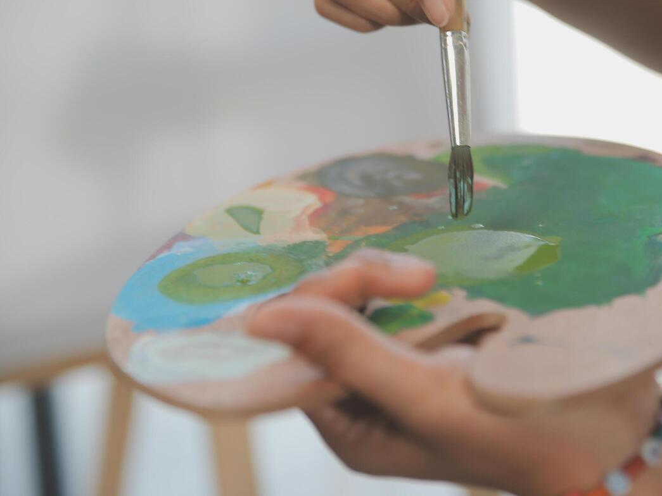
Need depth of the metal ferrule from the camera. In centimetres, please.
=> 49.3
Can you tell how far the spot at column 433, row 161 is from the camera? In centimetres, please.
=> 54.7
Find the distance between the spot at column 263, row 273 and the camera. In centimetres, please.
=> 44.8
